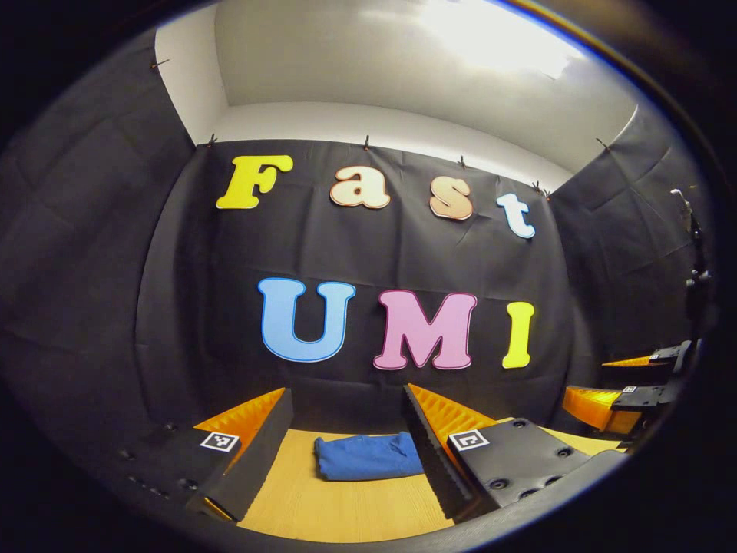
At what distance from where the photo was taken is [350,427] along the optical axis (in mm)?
627

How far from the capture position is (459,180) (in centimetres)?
79.4

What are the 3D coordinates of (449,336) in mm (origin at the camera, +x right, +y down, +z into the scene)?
(248, 200, 692)

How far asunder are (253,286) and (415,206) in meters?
0.58

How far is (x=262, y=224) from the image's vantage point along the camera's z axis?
27.83 inches

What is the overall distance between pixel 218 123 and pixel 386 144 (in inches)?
37.41

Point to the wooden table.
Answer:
(345, 507)

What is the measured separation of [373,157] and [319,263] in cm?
47.5

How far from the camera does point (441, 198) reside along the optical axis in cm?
77.8

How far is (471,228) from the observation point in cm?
76.1

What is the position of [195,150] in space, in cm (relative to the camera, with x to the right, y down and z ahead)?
(-70.1, -61.4, 70.5)

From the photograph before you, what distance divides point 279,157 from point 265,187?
0.15 metres

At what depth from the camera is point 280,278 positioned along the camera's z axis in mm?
683

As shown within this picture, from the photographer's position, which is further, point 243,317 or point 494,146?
point 494,146

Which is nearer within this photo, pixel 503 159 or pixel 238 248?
pixel 238 248

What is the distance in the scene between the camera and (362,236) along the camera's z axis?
724 mm

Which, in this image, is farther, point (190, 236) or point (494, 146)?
point (494, 146)

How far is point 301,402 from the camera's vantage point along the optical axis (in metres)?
0.63
